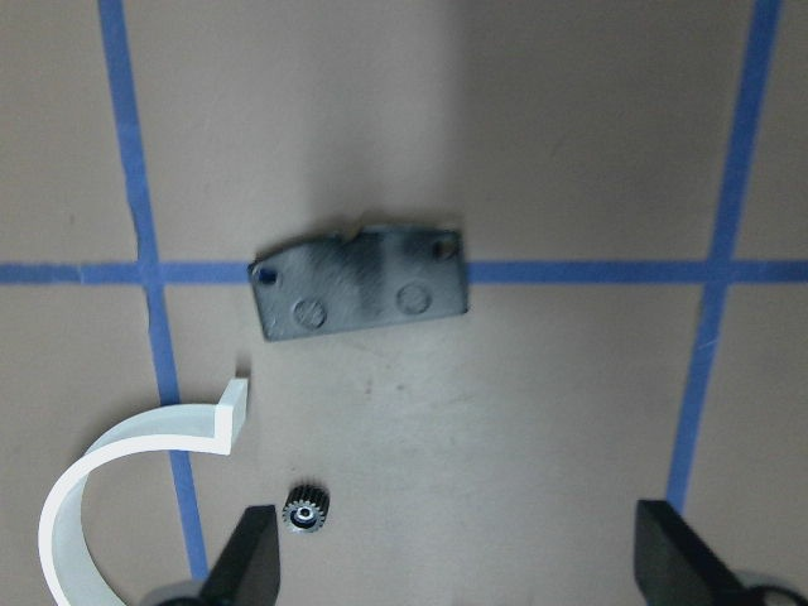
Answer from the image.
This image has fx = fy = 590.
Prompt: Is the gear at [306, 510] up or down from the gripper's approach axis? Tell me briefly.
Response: It's down.

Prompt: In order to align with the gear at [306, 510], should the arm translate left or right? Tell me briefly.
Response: The answer is left.

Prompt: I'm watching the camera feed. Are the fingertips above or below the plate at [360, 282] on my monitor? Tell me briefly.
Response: In the picture, the fingertips are below the plate at [360, 282].

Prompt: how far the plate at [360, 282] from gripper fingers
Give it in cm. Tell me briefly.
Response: I estimate 11.0 centimeters.

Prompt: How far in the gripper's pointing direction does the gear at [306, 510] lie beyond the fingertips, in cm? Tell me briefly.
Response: Around 12.4 centimeters forward.

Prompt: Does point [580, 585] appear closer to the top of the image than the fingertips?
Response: No.

